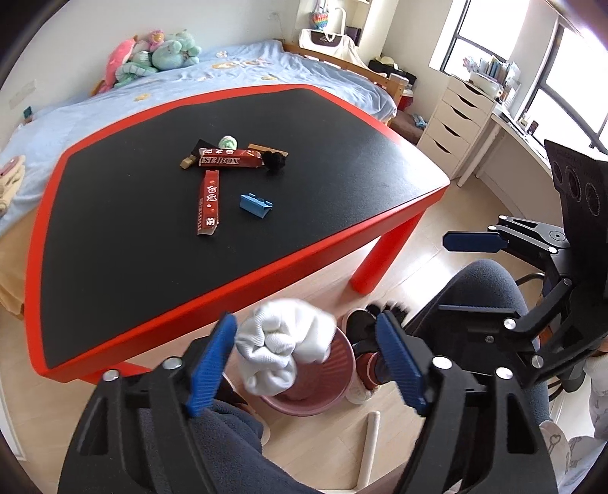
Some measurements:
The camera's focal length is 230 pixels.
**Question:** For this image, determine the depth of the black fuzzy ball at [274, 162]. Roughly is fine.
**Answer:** Around 0.28 meters.

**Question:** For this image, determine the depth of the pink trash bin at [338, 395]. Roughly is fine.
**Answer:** Around 0.40 meters.

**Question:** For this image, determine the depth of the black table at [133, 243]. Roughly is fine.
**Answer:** Around 0.20 meters.

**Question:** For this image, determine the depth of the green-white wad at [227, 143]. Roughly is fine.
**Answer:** Around 0.29 meters.

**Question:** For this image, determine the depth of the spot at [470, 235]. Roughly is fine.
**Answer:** Around 0.16 meters.

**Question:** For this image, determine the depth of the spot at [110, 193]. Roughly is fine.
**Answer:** Around 0.23 meters.

